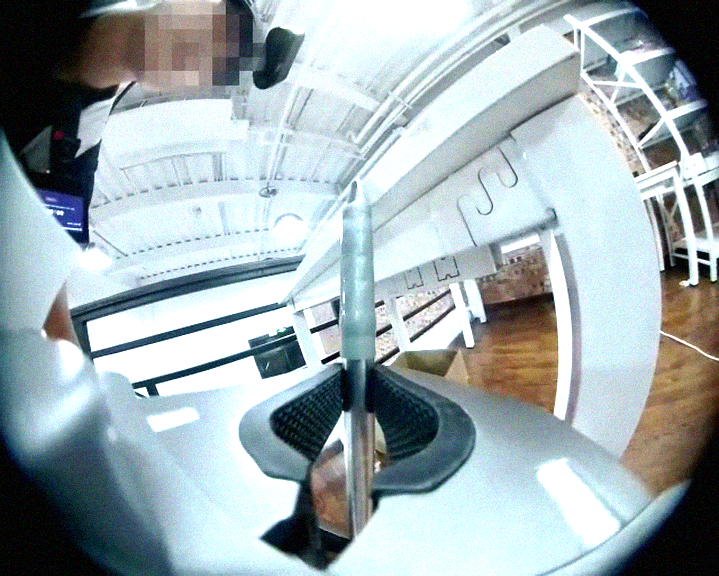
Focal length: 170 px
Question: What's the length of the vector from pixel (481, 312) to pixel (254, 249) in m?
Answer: Roughly 5.67 m.

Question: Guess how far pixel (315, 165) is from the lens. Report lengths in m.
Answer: Somewhere near 2.54 m.

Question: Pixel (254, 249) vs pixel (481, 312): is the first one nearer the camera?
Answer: No

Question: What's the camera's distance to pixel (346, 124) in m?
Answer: Looks like 1.87 m.

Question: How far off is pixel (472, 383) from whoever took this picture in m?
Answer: It's roughly 0.76 m from the lens.

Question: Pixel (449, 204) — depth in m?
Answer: 0.10 m.

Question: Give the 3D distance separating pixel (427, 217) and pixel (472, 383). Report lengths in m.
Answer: It's about 1.05 m.

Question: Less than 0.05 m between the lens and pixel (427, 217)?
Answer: No

